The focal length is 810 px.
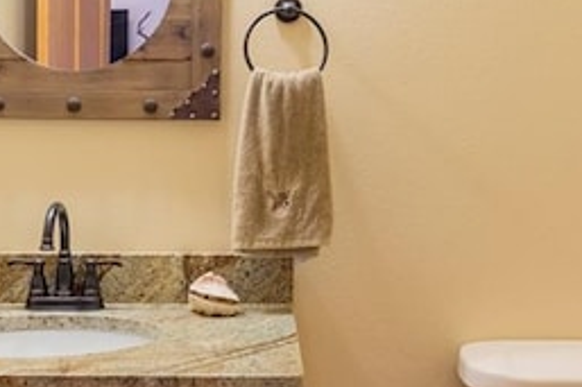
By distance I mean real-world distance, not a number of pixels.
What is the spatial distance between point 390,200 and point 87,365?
71cm

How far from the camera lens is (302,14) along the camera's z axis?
159 centimetres

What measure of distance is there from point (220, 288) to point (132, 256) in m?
0.20

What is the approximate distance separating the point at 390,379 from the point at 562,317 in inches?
14.2

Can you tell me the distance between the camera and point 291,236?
1478 mm

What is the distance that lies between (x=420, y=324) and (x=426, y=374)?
10 centimetres

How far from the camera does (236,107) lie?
1605 mm

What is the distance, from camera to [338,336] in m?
1.64

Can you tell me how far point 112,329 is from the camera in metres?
1.49

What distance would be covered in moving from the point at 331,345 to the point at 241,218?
0.34 m

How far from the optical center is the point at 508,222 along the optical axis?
1635 mm

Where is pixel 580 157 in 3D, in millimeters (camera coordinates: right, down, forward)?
(571, -74, 1629)

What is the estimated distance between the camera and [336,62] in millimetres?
1605

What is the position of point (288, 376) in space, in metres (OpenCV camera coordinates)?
(0.00, 0.25, 1.14)

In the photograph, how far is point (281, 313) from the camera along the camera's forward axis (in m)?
1.56

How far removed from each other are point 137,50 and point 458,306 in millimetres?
811

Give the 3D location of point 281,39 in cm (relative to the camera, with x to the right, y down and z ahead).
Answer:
(-2, -31, 160)

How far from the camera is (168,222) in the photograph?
162cm
